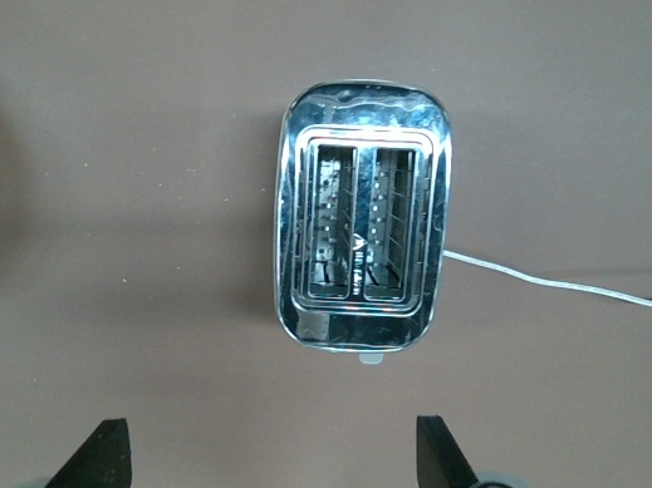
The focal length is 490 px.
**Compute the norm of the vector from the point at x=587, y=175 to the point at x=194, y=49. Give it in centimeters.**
50.9 centimetres

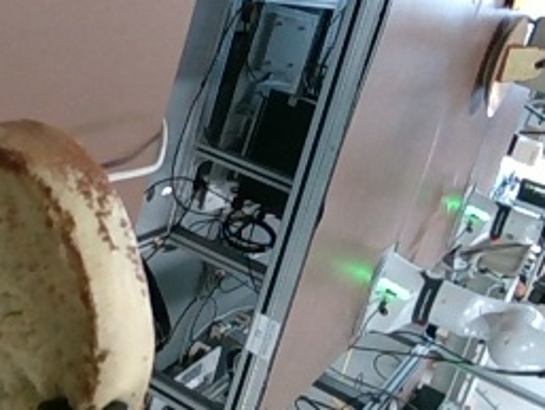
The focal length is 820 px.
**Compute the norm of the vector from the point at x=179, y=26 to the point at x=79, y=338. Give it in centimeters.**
67.7 centimetres

